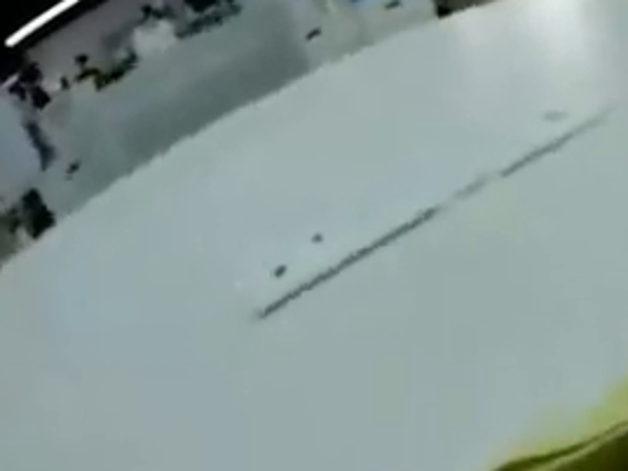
From the viewpoint, the point at (301, 324) is farther than the point at (479, 287) by approximately 38 mm.
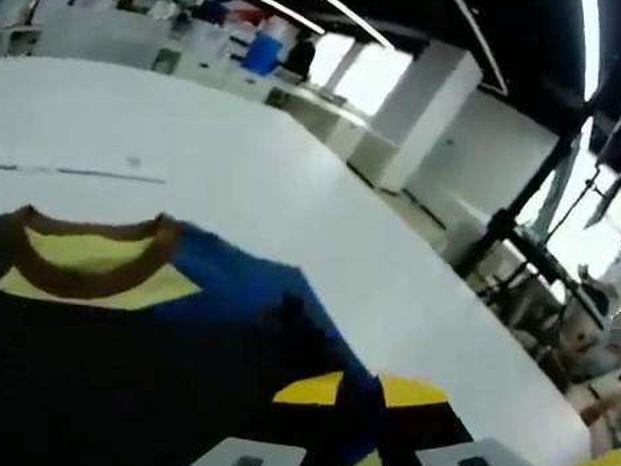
From the viewpoint, the point at (403, 56) is farther than the point at (117, 216) by approximately 3969 mm.
